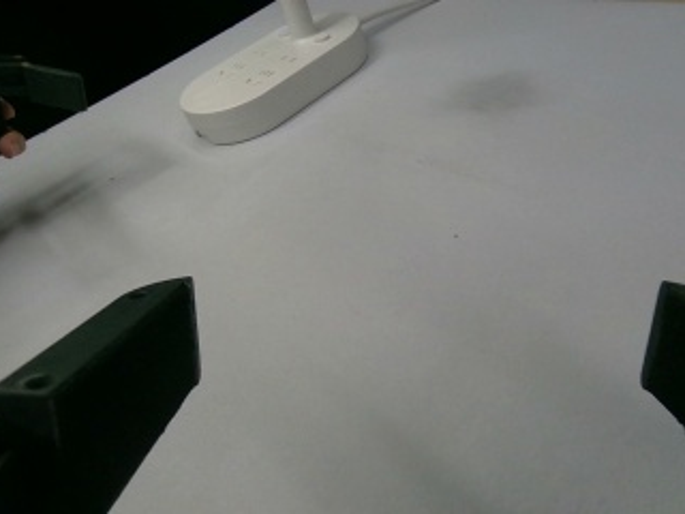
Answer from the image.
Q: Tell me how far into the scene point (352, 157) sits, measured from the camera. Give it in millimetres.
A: About 320 millimetres.
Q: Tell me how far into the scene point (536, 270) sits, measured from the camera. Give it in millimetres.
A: About 210 millimetres.
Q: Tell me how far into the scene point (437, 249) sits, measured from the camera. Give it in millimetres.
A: About 238 millimetres.
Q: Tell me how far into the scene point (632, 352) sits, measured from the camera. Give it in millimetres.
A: About 170 millimetres.
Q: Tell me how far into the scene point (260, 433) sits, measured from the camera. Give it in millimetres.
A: About 199 millimetres.
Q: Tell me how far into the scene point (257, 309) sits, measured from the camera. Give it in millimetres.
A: About 248 millimetres.
